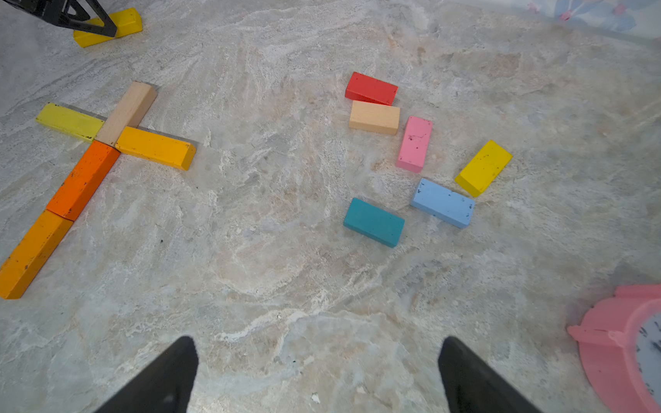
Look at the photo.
the spot at pixel (352, 247) z distance from camera (m): 0.286
more remote of the spot at pixel (426, 7) and the spot at pixel (41, 163): spot at pixel (426, 7)
the spot at pixel (523, 393) vs the spot at pixel (78, 10) farther: spot at pixel (78, 10)
the spot at pixel (408, 214) distance from the spot at pixel (544, 313) (m): 0.158
the spot at pixel (426, 7) to the spot at pixel (41, 163) dist (m): 0.565
the spot at pixel (544, 313) depth (m): 0.270
distance from camera to the spot at pixel (408, 214) (m): 0.299
